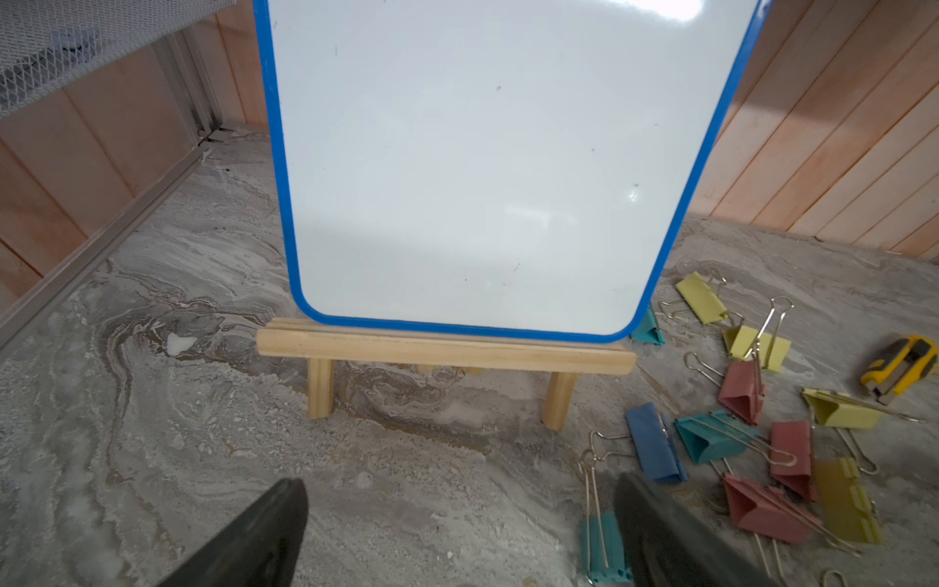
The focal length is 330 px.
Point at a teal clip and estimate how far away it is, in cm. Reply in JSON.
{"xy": [601, 569], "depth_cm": 18.6}
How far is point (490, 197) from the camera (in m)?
0.17
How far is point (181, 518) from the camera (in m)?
0.19
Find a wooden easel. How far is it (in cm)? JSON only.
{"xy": [291, 337], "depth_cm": 17.6}
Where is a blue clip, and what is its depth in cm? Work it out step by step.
Location: (657, 451)
Endpoints: (638, 454), (671, 439)
Span in pixels = √((671 - 638)² + (454 - 439)²) = 36 px
True span ≈ 2.6 cm
Depth = focal length · true span / span in pixels = 330 · 2.6 / 36 = 23.8 cm
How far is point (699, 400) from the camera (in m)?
0.29
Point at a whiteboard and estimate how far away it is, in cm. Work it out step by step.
Location: (493, 137)
Endpoints: (275, 170), (701, 170)
Span in pixels = 701 - 275 = 426 px
True span ≈ 20.8 cm
Depth = focal length · true span / span in pixels = 330 · 20.8 / 426 = 16.1 cm
